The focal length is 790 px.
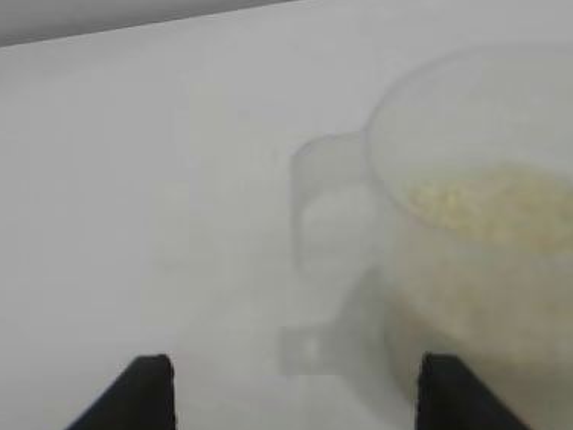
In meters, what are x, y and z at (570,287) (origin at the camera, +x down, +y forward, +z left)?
(0.014, 0.151, -0.055)

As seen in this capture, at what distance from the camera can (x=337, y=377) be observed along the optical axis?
205 mm

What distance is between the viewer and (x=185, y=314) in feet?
0.743

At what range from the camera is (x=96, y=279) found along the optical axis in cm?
24.1

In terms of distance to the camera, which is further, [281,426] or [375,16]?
[375,16]

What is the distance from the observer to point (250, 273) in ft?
0.775

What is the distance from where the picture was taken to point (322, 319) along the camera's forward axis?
22.0cm

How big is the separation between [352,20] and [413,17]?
2.6 cm

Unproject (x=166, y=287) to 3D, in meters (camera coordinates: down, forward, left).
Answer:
(0.022, 0.236, 0.036)

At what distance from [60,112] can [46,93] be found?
0.016 meters

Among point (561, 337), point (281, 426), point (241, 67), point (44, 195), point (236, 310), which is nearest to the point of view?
point (561, 337)

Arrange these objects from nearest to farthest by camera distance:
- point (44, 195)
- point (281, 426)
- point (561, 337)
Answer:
1. point (561, 337)
2. point (281, 426)
3. point (44, 195)

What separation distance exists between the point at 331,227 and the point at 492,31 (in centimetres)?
13.4

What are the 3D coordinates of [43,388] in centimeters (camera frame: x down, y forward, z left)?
(4.7, 21.3, 6.6)

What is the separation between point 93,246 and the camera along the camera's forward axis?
25.3cm

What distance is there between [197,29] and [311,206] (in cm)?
13.3

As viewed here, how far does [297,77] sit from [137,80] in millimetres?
66

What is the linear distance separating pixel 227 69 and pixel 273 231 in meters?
0.102

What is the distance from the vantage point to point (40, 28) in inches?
14.67

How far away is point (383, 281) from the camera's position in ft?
0.731

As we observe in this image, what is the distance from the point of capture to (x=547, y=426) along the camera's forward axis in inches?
7.34

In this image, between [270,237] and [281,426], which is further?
[270,237]

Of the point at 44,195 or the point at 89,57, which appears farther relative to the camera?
the point at 89,57
